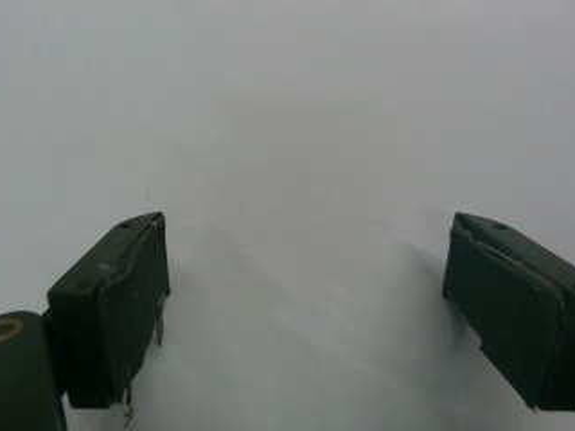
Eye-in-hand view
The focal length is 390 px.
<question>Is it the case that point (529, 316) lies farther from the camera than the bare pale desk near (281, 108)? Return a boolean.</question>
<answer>false</answer>
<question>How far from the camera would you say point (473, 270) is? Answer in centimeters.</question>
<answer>Depth: 8.3 cm.</answer>
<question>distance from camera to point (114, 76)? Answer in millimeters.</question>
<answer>146 mm, roughly.</answer>
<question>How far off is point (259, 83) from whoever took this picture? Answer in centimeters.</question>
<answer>Somewhere near 14.5 cm.</answer>
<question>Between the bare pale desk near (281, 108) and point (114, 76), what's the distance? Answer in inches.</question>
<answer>I get 2.6 in.</answer>
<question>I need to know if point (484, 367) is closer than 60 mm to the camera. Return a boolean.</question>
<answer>false</answer>
